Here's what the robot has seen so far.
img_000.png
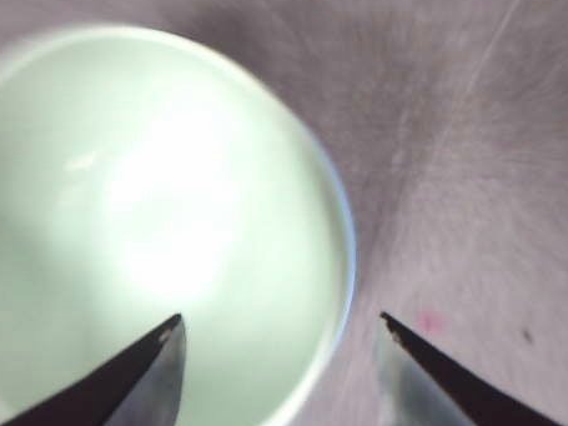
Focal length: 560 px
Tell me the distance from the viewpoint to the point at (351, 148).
About 23.6 cm from the camera.
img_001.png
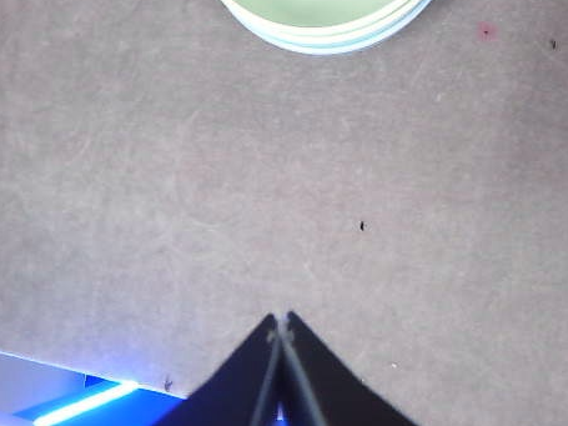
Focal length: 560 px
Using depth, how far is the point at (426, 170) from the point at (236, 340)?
Around 16.0 cm.
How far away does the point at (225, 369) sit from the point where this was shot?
It's about 10.0 cm away.
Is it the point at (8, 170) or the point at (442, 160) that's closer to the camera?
It's the point at (442, 160).
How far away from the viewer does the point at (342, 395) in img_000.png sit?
That's 23.9 cm.
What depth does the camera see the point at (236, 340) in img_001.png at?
It's 36.0 cm away.
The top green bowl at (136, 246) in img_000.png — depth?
About 23.2 cm.
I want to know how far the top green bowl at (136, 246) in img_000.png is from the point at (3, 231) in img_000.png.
It's about 5.1 cm.
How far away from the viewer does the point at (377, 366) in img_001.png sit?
Roughly 34.4 cm.
